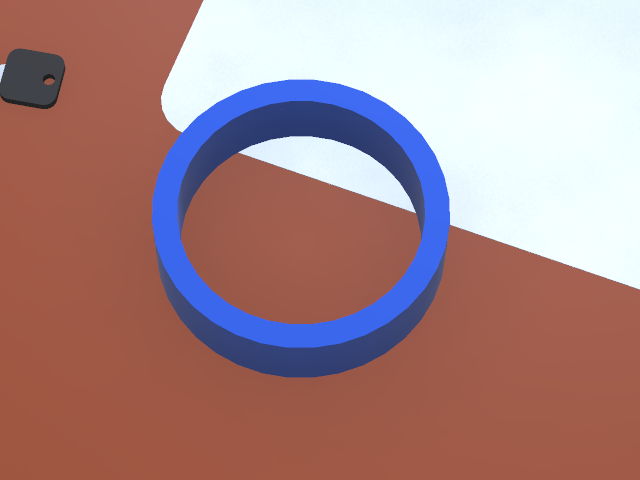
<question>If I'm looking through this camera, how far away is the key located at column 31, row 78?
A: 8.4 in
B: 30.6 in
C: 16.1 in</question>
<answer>B: 30.6 in</answer>
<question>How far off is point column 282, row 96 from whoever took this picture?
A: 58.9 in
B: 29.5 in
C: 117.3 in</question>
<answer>B: 29.5 in</answer>
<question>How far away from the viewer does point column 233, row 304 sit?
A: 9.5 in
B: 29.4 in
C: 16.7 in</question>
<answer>B: 29.4 in</answer>
